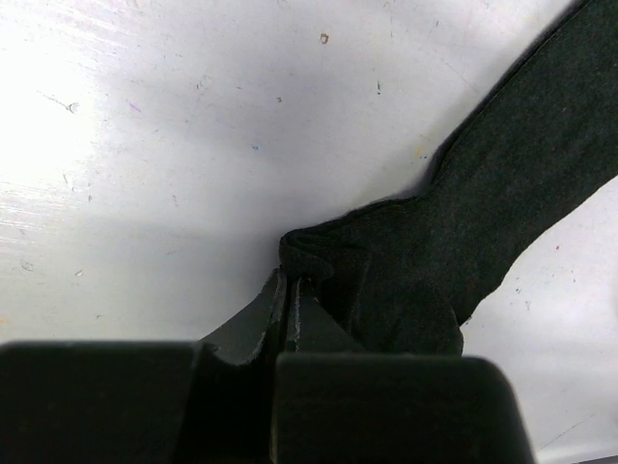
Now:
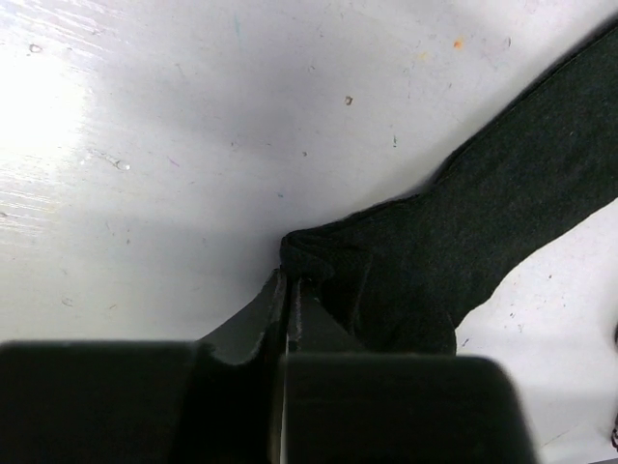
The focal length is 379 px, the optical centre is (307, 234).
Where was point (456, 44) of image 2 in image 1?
out of view
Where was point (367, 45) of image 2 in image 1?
out of view
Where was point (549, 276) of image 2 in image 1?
[557, 246]
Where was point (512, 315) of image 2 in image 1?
[518, 289]
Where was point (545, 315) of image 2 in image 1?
[553, 290]
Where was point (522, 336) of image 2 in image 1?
[530, 314]
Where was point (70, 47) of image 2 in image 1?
out of view
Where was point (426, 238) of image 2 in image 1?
moved
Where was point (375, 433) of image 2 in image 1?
on the gripper
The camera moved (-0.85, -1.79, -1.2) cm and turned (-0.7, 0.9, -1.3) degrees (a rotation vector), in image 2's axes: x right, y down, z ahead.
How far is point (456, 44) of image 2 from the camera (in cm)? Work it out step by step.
Match in image 1: out of view, so can't triangulate
Depth ≈ 12.9 cm
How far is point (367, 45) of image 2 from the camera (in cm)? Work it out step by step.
Match in image 1: out of view, so can't triangulate
Depth ≈ 11.9 cm
